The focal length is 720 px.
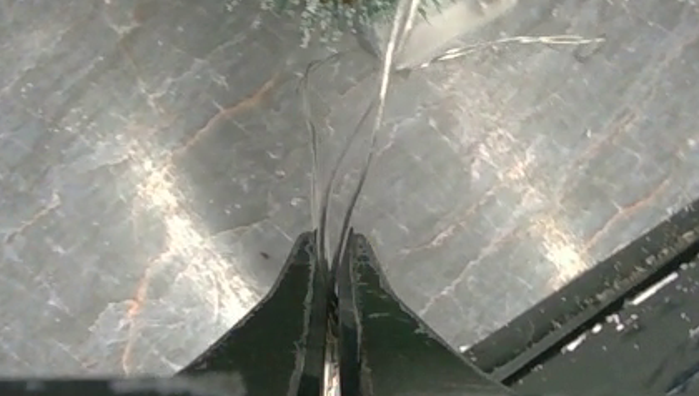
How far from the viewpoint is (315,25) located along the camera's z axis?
0.36 m

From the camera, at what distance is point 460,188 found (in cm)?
39.2

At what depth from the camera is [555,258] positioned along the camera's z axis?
16.08 inches

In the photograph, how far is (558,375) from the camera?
418 mm

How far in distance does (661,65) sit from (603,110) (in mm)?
43

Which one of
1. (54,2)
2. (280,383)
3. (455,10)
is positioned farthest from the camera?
(455,10)

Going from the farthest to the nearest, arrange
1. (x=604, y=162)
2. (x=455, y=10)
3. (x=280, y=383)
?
(x=604, y=162) > (x=455, y=10) > (x=280, y=383)

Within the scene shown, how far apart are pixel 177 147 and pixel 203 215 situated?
0.04 metres

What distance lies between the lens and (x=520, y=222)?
1.316 feet

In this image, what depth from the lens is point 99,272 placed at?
0.37m

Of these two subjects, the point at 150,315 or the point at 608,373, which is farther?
the point at 608,373

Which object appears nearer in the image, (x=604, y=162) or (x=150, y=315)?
(x=150, y=315)

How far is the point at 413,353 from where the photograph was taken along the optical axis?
0.282 feet

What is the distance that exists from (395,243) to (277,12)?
0.14 m

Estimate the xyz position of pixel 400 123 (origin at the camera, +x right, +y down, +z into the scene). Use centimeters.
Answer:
(2.7, -3.9, 38.0)

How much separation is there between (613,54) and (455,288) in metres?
0.16

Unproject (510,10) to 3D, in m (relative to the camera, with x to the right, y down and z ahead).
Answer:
(0.086, -0.100, 0.380)

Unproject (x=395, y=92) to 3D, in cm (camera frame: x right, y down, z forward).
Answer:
(2.4, -5.6, 37.7)

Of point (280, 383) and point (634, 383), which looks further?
point (634, 383)

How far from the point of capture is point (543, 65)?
0.39 m

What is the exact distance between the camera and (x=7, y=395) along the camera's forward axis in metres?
0.03

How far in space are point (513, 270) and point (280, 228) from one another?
5.21 inches

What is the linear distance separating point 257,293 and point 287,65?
12.0 cm
